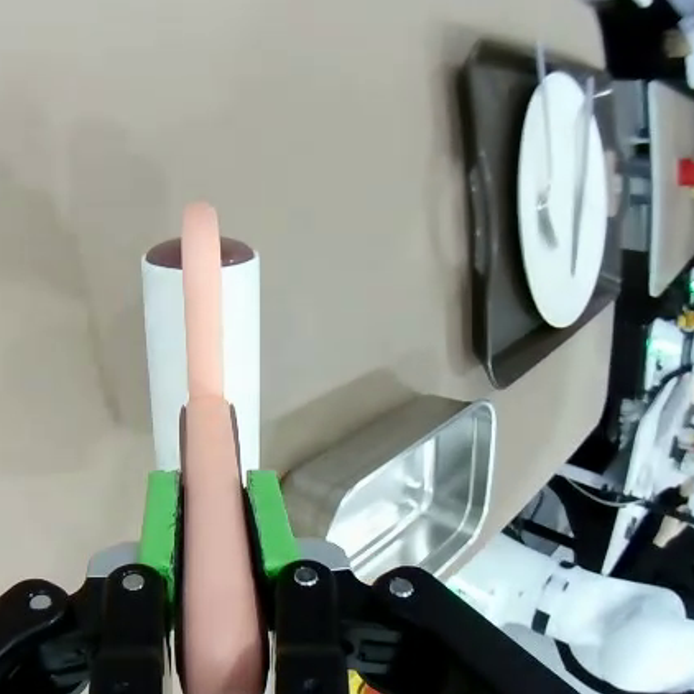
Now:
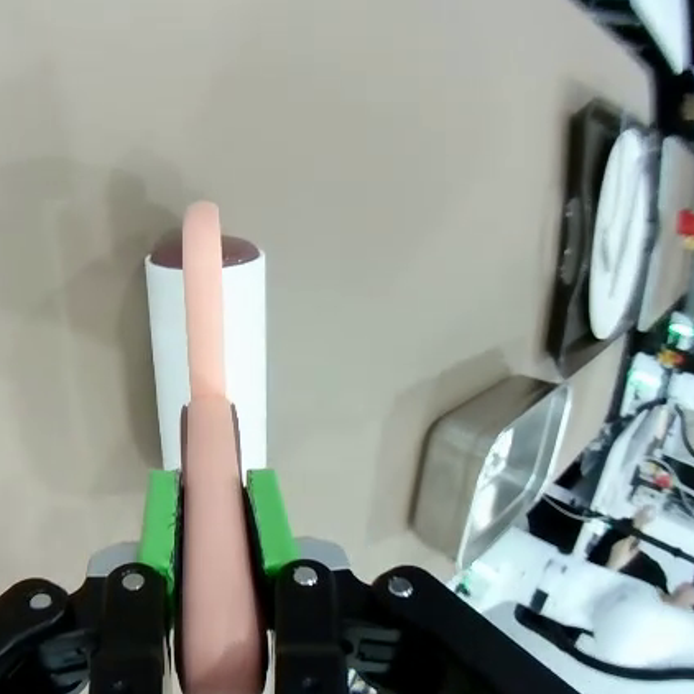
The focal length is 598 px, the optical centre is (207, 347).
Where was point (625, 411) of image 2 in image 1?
[650, 384]
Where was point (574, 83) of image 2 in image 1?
[454, 26]
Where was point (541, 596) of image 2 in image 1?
[543, 617]
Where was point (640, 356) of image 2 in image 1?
[658, 322]
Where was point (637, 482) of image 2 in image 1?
[678, 453]
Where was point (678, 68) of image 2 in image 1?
[644, 2]
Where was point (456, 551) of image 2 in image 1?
hidden
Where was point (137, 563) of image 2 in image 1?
on the gripper
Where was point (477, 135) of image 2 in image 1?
[270, 118]
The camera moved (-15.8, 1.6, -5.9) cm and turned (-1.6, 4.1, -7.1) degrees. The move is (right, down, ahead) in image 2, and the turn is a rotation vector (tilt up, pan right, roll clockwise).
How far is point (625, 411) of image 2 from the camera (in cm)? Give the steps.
Same point in image 1: (650, 384)
Lens distortion: too large to triangulate
Depth: about 162.3 cm
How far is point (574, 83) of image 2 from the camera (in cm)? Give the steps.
Same point in image 1: (454, 26)
Lens distortion: too large to triangulate
Depth: about 46.6 cm
